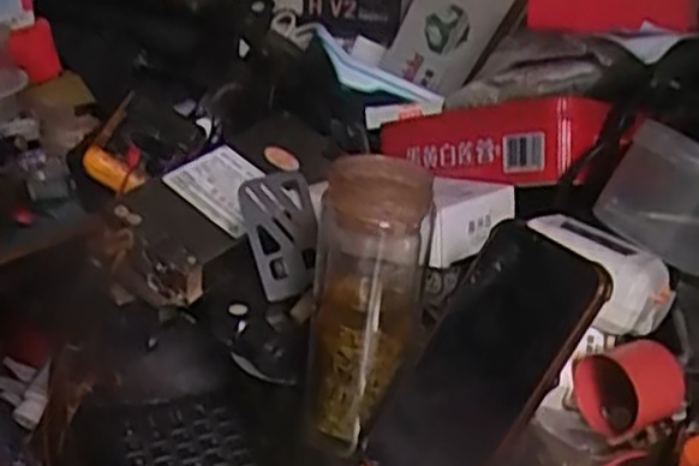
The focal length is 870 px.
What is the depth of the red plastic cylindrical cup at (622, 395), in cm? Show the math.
Endpoints: (575, 404), (683, 370)
Real span ≈ 6.1 cm
Apparent span = √((683 - 575)² + (404 - 370)²) = 113 px
Distance from the camera = focal length × real span / apparent span = 870 × 6.1 / 113 = 47.0 cm
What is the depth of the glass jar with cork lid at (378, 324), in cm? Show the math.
Endpoints: (384, 156), (346, 456)
Real span ≈ 17.7 cm
Apparent span = √((384 - 346)² + (456 - 156)²) = 302 px
Distance from the camera = focal length × real span / apparent span = 870 × 17.7 / 302 = 51.0 cm
